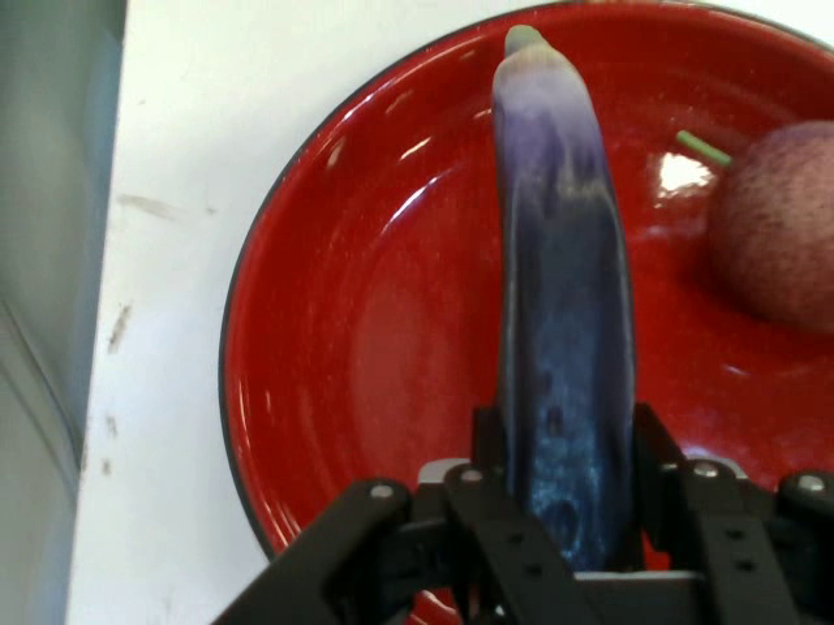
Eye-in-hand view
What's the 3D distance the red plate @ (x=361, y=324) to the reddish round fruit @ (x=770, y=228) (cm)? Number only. 13.9
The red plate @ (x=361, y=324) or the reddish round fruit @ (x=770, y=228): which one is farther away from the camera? red plate
